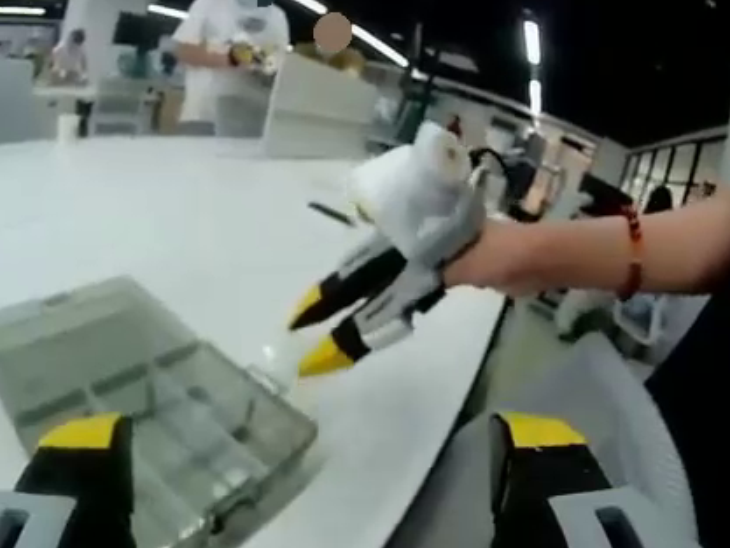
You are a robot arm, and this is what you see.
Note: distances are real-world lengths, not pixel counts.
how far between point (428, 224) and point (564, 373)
Approximately 0.157 metres.
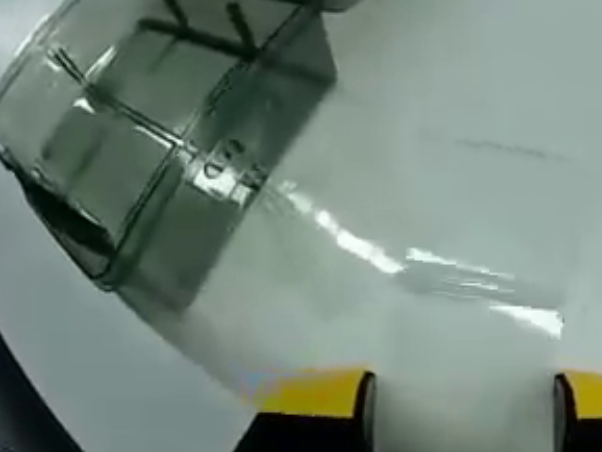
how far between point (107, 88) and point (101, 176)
Approximately 0.057 metres.
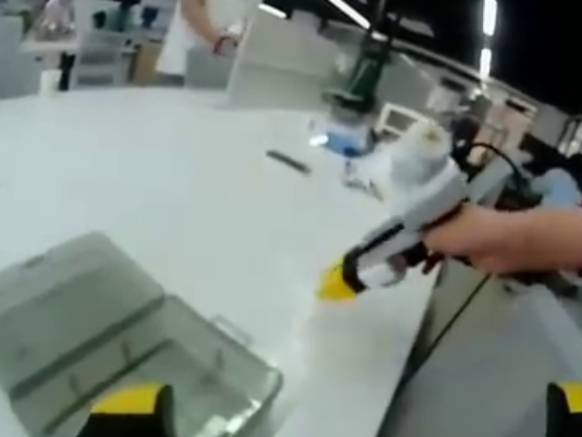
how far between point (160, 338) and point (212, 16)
Approximately 1.415 metres.
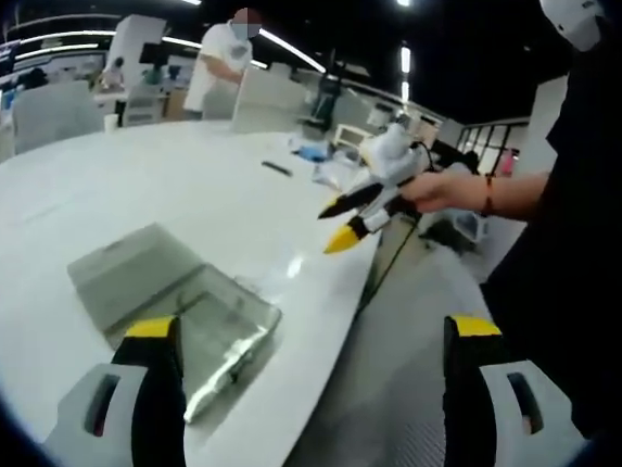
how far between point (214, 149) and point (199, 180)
Approximately 0.317 metres.
